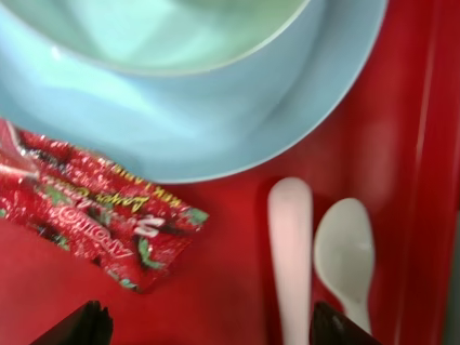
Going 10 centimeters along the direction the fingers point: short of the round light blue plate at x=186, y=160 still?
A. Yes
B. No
B.
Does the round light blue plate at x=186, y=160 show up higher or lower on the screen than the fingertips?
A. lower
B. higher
B.
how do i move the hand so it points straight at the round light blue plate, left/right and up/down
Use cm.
Left: 1.0 centimeters and up: 1.8 centimeters
